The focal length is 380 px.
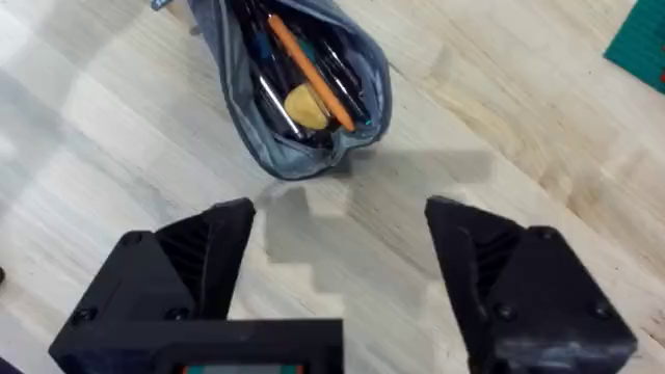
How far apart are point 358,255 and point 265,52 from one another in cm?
20.2

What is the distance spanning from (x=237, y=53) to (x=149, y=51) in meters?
0.130

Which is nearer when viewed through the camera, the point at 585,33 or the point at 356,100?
the point at 356,100

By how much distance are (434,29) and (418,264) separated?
0.221m

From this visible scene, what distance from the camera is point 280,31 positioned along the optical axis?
313 mm

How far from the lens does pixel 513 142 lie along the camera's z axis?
1.177ft

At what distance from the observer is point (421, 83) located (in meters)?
0.354

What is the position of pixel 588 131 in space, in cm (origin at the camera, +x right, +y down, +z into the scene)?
(23.8, -4.7, 35.9)

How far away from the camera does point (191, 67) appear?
351 millimetres

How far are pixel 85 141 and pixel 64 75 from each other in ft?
0.209

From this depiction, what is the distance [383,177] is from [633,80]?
0.251m

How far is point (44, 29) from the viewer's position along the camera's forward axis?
1.141ft

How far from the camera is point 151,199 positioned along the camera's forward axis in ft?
1.176

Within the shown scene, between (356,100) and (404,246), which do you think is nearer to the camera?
(356,100)

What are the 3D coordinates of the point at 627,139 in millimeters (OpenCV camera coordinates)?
(275, -40, 360)

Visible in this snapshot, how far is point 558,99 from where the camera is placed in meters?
0.356

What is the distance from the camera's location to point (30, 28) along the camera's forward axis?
13.68 inches

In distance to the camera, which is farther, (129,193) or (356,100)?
(129,193)

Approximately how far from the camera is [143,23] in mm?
349

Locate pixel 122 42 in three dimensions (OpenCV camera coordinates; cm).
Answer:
(-19.8, -12.9, 34.9)

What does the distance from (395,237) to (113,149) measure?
278mm
